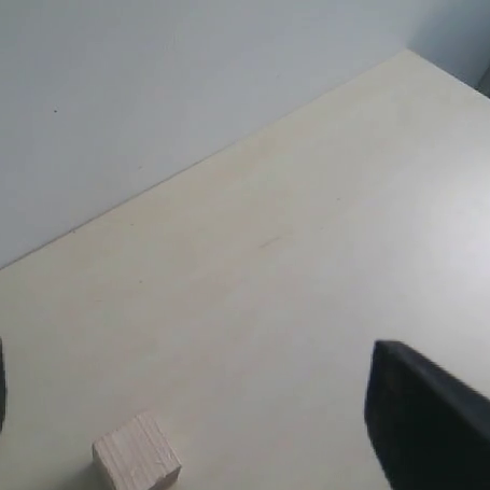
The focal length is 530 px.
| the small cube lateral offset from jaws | Left by 0.038 meters |
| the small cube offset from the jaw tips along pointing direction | 0.205 meters |
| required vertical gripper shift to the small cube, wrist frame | Down by 0.217 meters |
